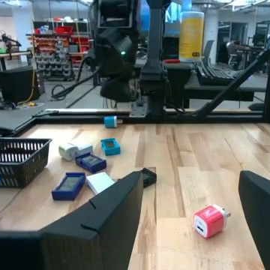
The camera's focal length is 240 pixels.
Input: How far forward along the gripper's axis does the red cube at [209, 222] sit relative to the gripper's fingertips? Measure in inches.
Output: 6.1 inches in the pointing direction.
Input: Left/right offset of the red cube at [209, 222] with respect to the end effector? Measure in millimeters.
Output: Looks like 39 millimeters right.
